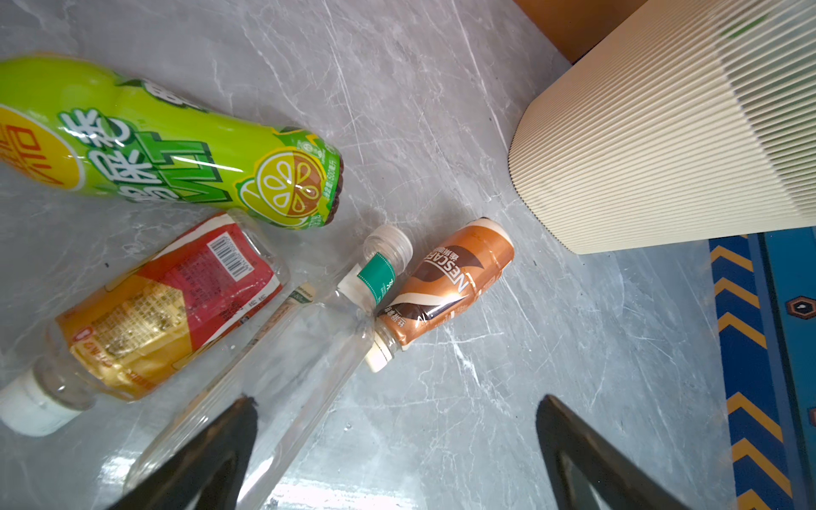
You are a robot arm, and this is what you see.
Q1. Should the photographer's focus distance for the red-and-yellow labelled bottle at (x=168, y=304) be set farther or nearer compared with that for the brown coffee bottle at (x=446, y=287)?
A: farther B: nearer
A1. B

Q2. If we want the red-and-yellow labelled bottle at (x=168, y=304) and the brown coffee bottle at (x=446, y=287) less likely to touch, which way should the brown coffee bottle at (x=446, y=287) be nudged sideways in the picture, right or left?
A: left B: right
A2. B

Q3. If the arms must not cross, with one working from the image's left and the other from its right, which object goes to the right arm, the brown coffee bottle at (x=446, y=287) or the red-and-yellow labelled bottle at (x=168, y=304)?
A: the red-and-yellow labelled bottle B: the brown coffee bottle
A3. B

Q4. Rebuilding this photo as paper cutout layers, should the brown coffee bottle at (x=446, y=287) be placed behind the yellow-green bottle at (x=168, y=159)?
A: no B: yes
A4. B

Q5. A curtain is lowered over the photo from its top edge. Which of the yellow-green bottle at (x=168, y=159) or the red-and-yellow labelled bottle at (x=168, y=304) gets covered first?
A: the yellow-green bottle B: the red-and-yellow labelled bottle
A5. A

